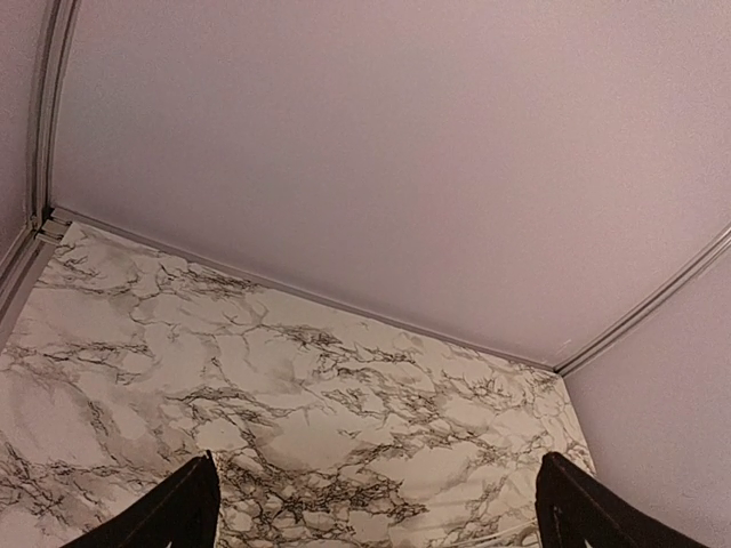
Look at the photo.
Depth comparison between point [698, 412] and point [283, 29]: which is farther?
Answer: point [698, 412]
From where this photo was taken, how far away is point [559, 109]?
Answer: approximately 430 millimetres
How far into the scene is point [91, 226], counting from the camera?
Answer: approximately 440 millimetres
Work out whether point [457, 72] or point [372, 445] is the more distant one.
Answer: point [372, 445]
In three-dimensional space, how far apart are point [292, 127] and point [559, 109]?
Answer: approximately 340 millimetres
Let me check the distance from point [91, 226] to point [698, 412].
Answer: approximately 1182 millimetres
Estimate the distance from the camera to point [292, 127].
Answer: approximately 422 millimetres
